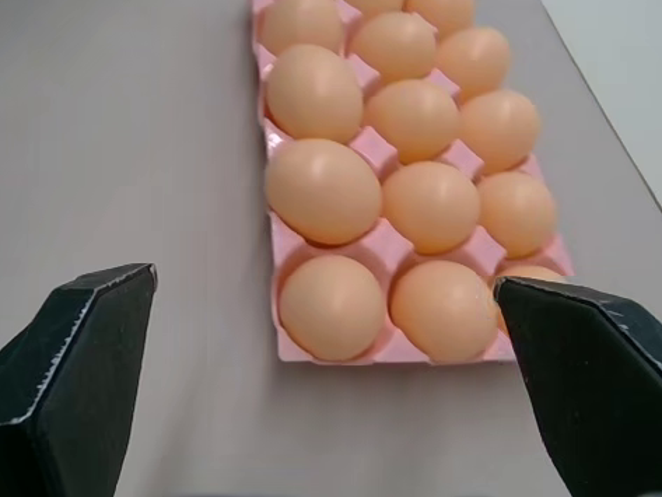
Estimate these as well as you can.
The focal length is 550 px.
**Which of these two is further from the camera: the spot at 493,196, the spot at 374,473? Reply in plain English.**
The spot at 493,196, I'd say.

**Estimate how far from the lens the spot at 452,255 is. Reply in plain English.**
It's roughly 23.5 centimeters from the lens.

**Tell me the distance from the camera to the spot at 291,59. Reply in plain English.**
Roughly 23.5 centimeters from the viewpoint.

**Along the camera's depth axis, how much farther is the spot at 497,209 than the spot at 207,437? Reply in plain English.**
Depth difference is 4.8 centimeters.

**Quick check: how far is the spot at 493,196 from the spot at 207,437? Reply in plain English.**
They're about 15.5 centimeters apart.

**Camera-to-spot at 186,409 range? Reply in plain English.**
Roughly 19.8 centimeters.

**Measure the spot at 374,473 to the spot at 497,209, straight line. Reply in plain English.**
It's about 12.1 centimeters.

**What distance is there between the spot at 291,59 and the spot at 186,409? Reply in plain English.**
The distance is about 14.8 centimeters.

